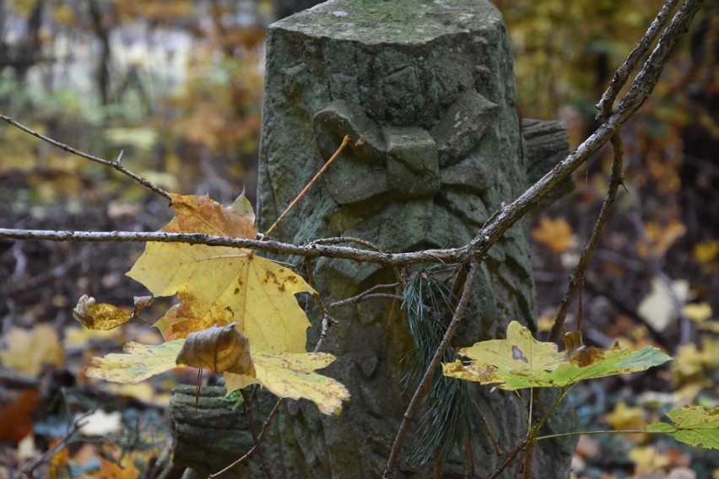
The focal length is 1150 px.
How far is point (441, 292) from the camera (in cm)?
72.3
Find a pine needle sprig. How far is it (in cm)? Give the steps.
Pixel: (444, 389)
Edge pixels: (425, 269), (444, 460)
Size in pixels = √((444 - 425)² + (460 - 269)²) = 192 px
True size ≈ 12.2 cm
Distance from the camera = focal length · true size / size in pixels = 1150 · 12.2 / 192 = 73.1 cm
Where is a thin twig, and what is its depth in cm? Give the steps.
Pixel: (591, 240)
Edge pixels: (554, 341), (620, 137)
Size in pixels = √((620 - 554)² + (341 - 137)²) = 214 px
True size ≈ 14.2 cm
Distance from the camera = focal length · true size / size in pixels = 1150 · 14.2 / 214 = 76.3 cm
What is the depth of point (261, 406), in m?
0.842
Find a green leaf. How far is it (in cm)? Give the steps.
Pixel: (543, 362)
Edge pixels: (442, 365), (670, 358)
Size in pixels = √((670 - 442)² + (365 - 358)²) = 228 px
True size ≈ 12.8 cm
Distance from the camera = focal length · true size / size in pixels = 1150 · 12.8 / 228 = 64.6 cm
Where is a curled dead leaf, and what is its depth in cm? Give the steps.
Pixel: (218, 351)
Edge pixels: (182, 347), (249, 354)
Size in pixels = √((249 - 182)² + (354 - 347)²) = 67 px
True size ≈ 3.5 cm
Distance from the camera = focal length · true size / size in pixels = 1150 · 3.5 / 67 = 60.1 cm
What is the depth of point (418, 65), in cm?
76.5
